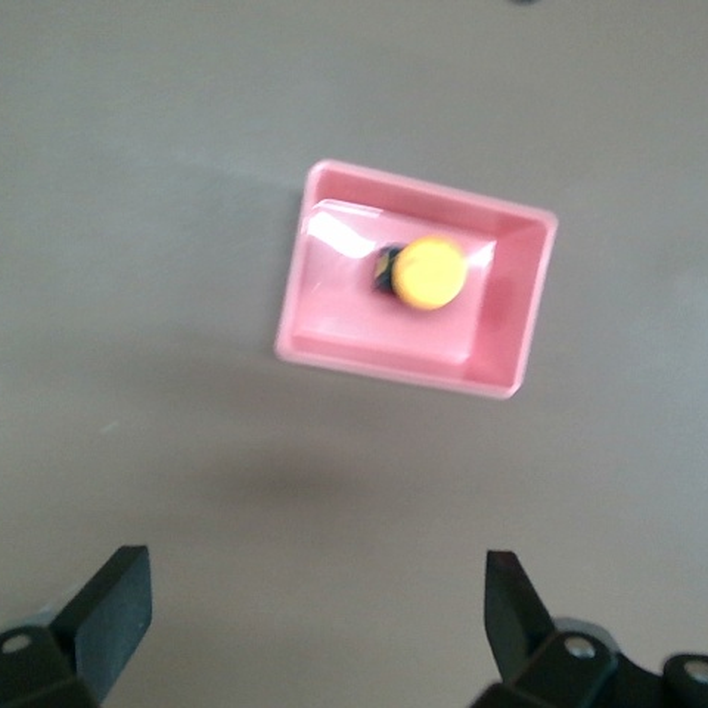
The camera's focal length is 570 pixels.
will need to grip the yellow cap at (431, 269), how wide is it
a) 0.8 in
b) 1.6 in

b

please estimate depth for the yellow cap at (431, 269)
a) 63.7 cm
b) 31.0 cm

b

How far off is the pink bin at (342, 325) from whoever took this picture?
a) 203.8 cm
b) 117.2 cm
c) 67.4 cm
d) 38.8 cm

d

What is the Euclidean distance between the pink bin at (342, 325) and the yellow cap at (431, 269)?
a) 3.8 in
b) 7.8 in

a

